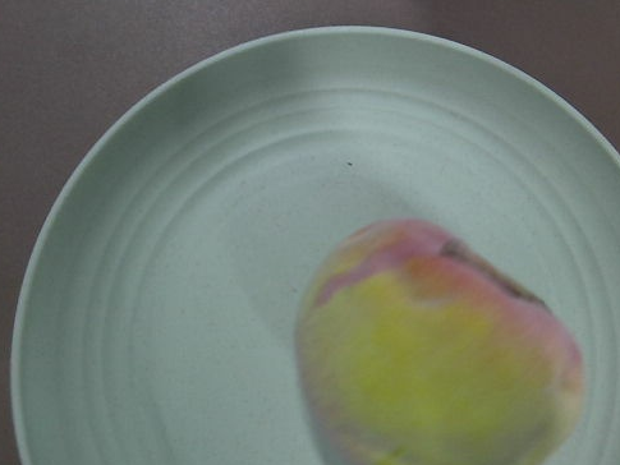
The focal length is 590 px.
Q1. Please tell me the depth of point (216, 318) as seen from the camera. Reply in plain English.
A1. Seen from the camera, point (216, 318) lies at a depth of 22.1 centimetres.

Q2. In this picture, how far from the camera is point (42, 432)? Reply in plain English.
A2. From the lens, point (42, 432) is about 19.6 centimetres away.

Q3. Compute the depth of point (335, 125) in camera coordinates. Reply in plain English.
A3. Looking through the camera, point (335, 125) is about 22.7 centimetres away.

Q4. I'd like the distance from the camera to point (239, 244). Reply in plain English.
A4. Seen from the camera, point (239, 244) lies at a depth of 22.4 centimetres.

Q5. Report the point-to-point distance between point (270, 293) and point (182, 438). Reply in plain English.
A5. The actual distance between point (270, 293) and point (182, 438) is close to 6.1 centimetres.

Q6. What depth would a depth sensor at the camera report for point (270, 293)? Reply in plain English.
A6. The camera sees point (270, 293) at a depth of 22.4 centimetres.

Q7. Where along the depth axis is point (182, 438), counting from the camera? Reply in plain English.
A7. The picture puts point (182, 438) at a depth of 21.6 centimetres.

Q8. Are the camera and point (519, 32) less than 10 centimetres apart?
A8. no

